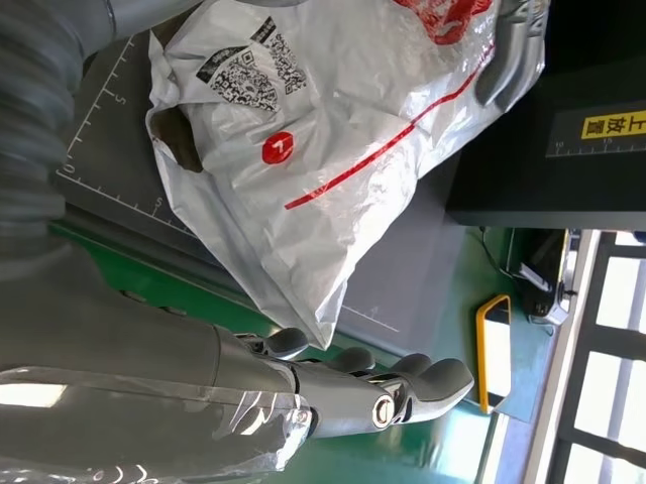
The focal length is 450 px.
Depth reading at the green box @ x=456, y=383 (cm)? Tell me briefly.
I can't tell, because I don't see any green box.
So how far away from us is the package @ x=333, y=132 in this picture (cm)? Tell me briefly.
Roughly 24.3 centimetres from the viewpoint.
